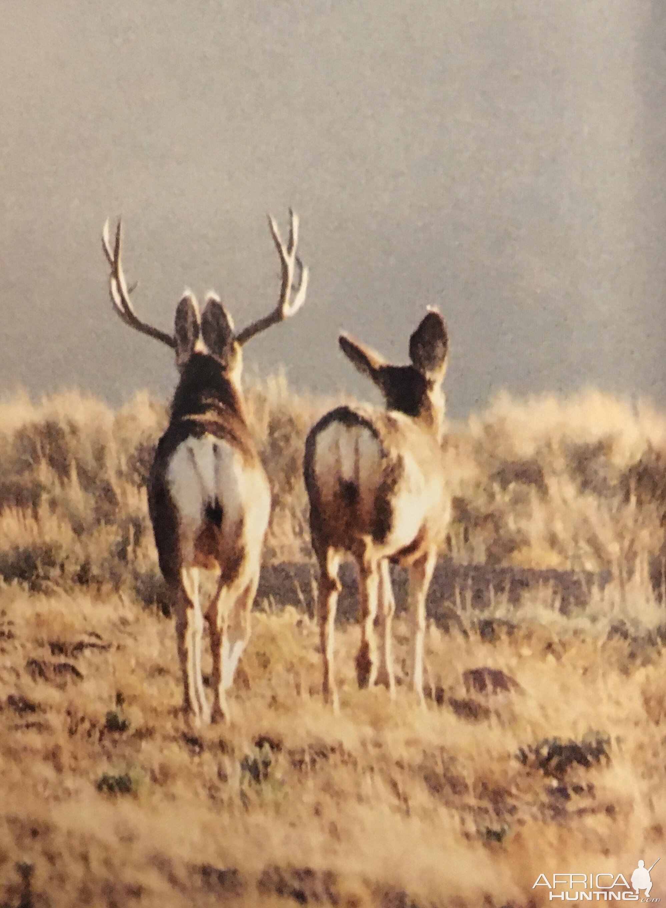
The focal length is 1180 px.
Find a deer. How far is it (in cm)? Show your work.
Position in the image: (210, 472)
Edge pixels: (203, 723), (268, 218)
Span in the image = √((268 - 203)² + (723 - 218)²) = 509 px
Real span ≈ 162.0 cm
Depth = focal length · real span / span in the image = 1180 · 162.0 / 509 = 375.6 cm
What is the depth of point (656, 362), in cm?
367.0
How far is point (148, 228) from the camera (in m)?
3.828
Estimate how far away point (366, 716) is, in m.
3.722
